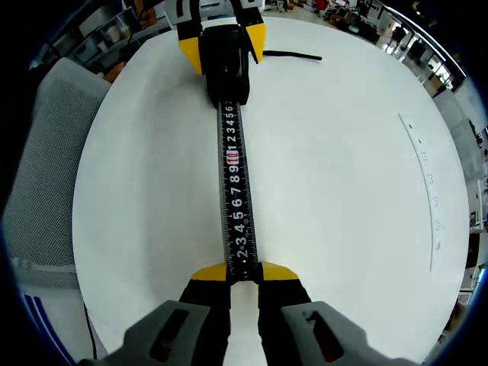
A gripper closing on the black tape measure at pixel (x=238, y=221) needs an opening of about 2.4 centimetres.
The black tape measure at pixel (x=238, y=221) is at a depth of 12.1 centimetres.
